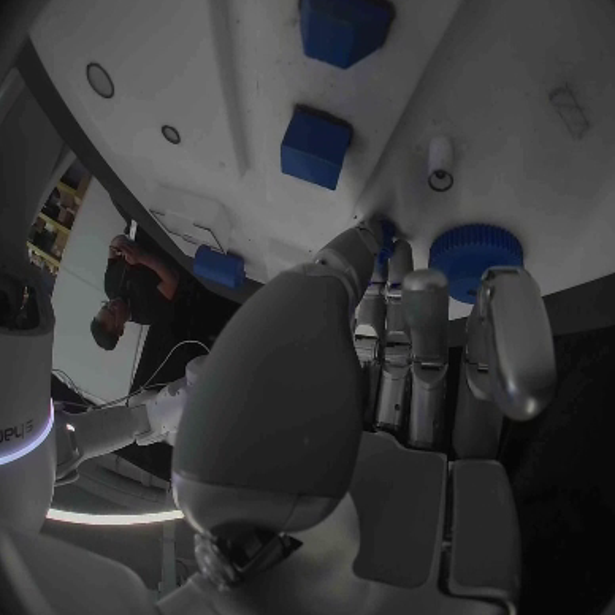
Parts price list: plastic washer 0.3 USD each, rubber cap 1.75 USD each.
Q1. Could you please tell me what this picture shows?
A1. A grey robotic hand reaches over a pale work surface with several blue objects on it, including a toothed gear.

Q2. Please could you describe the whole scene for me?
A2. A multi-fingered robotic hand is in the foreground, over a pale surface holding blue blocks, a blue gear and a small white cylinder. At the left are a white robot body with a glowing light strip and another arm. A person in dark clothing and some shelves can be seen in the background.

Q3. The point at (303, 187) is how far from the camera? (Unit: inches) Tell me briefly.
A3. 3.9 inches or so.

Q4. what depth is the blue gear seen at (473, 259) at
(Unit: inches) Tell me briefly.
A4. Around 3.4 inches.

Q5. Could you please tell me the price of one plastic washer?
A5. 0.3 USD

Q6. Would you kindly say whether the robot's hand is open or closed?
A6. Partly closed, fingers curled

